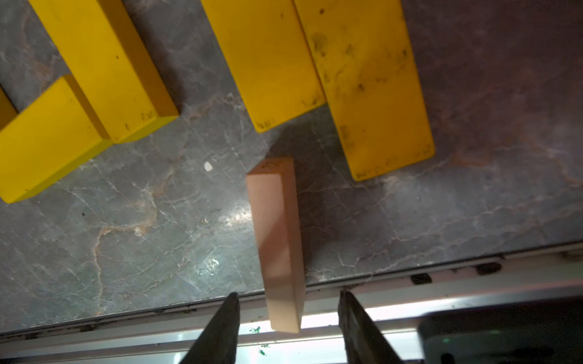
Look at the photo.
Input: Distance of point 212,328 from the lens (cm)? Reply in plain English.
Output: From where the picture was taken, point 212,328 is about 7.3 cm away.
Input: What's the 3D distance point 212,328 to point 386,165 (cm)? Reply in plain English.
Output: Taking depth into account, point 212,328 and point 386,165 are 8.2 cm apart.
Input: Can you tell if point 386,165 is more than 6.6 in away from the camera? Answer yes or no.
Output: no
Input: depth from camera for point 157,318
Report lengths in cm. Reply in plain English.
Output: The distance from the camera to point 157,318 is 16.5 cm.
